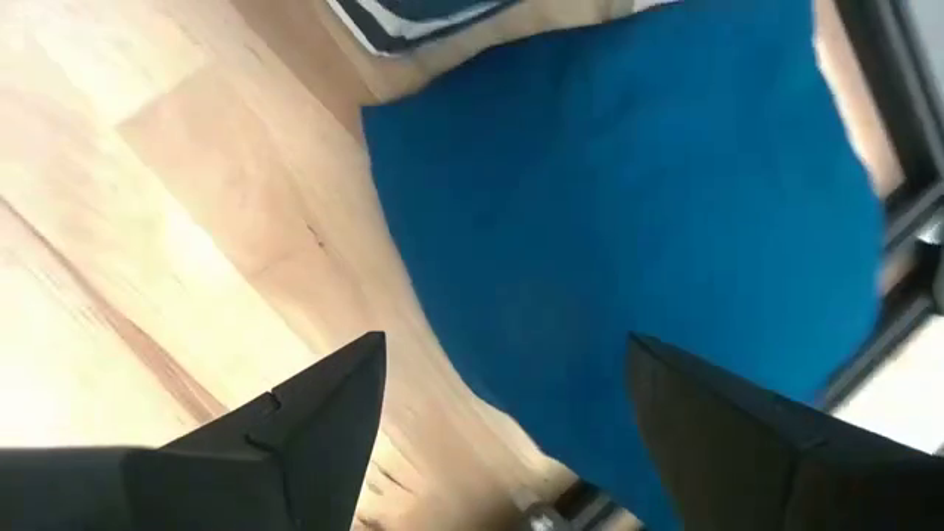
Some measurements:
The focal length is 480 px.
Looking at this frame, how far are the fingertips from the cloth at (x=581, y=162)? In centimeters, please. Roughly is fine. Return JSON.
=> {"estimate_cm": 10}
